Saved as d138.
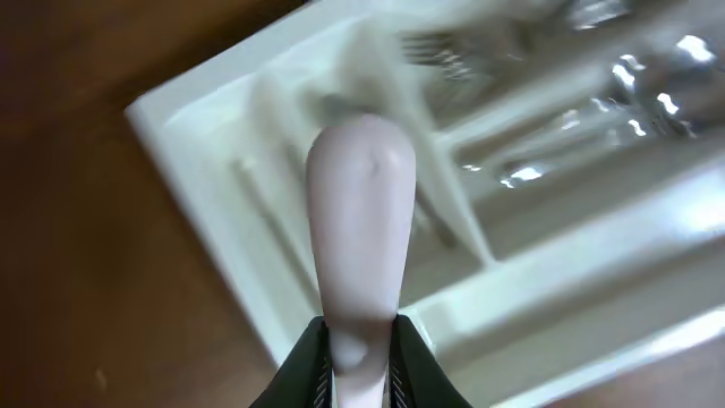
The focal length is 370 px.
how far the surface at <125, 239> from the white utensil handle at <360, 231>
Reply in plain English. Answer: It's about 31.7 centimetres.
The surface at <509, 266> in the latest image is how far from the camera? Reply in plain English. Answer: Approximately 31.1 centimetres.
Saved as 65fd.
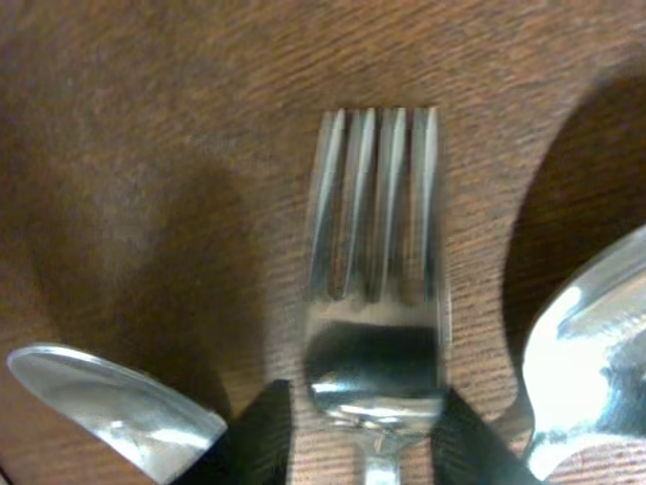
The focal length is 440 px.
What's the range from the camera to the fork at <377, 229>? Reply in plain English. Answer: 8.2 centimetres from the camera.
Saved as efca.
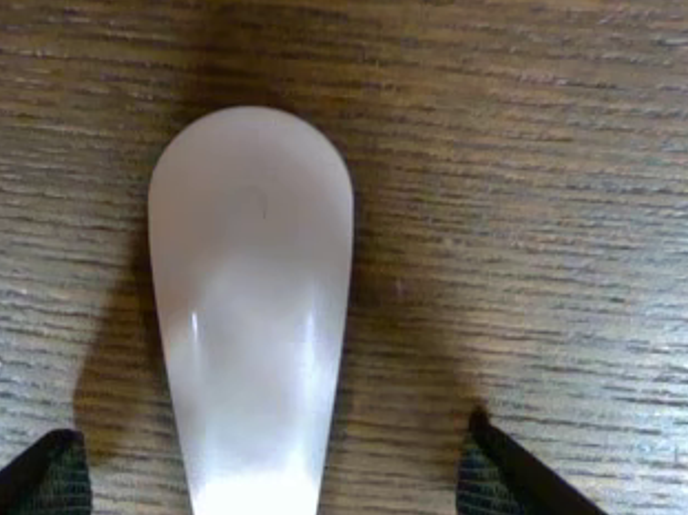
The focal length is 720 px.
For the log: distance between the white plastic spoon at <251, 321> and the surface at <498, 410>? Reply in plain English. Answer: My estimate is 3.6 centimetres.
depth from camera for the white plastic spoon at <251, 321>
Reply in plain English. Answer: Roughly 8.0 centimetres.
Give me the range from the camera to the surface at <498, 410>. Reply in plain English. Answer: The depth is 9.6 centimetres.
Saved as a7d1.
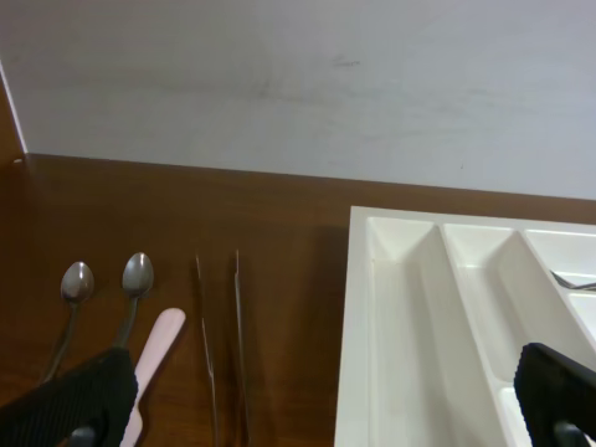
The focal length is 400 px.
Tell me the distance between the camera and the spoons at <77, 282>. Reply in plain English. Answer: About 37.7 centimetres from the camera.
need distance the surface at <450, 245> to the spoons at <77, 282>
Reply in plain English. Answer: That's roughly 34.5 centimetres.
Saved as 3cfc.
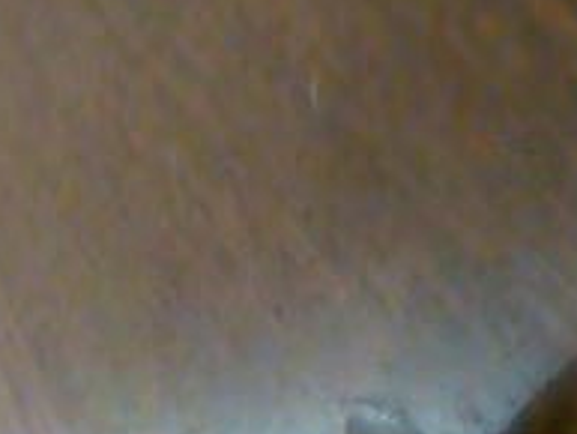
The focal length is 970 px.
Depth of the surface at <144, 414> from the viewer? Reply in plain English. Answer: 17.4 centimetres.
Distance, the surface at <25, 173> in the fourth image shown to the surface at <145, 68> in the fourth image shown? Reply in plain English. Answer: About 23.8 centimetres, straight-line.
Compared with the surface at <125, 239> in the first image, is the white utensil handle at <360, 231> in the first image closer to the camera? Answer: Yep
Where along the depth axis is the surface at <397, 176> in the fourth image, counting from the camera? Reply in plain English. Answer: 60.4 centimetres or so.
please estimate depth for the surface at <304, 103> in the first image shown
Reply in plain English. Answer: The surface at <304, 103> in the first image shown sits about 29.4 centimetres away.
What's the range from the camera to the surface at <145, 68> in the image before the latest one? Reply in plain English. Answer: The depth is 59.1 centimetres.
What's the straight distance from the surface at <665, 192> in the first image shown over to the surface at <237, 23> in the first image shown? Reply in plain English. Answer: Roughly 37.4 centimetres in a straight line.
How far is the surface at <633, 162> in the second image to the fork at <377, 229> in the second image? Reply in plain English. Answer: Somewhere around 4.6 centimetres.
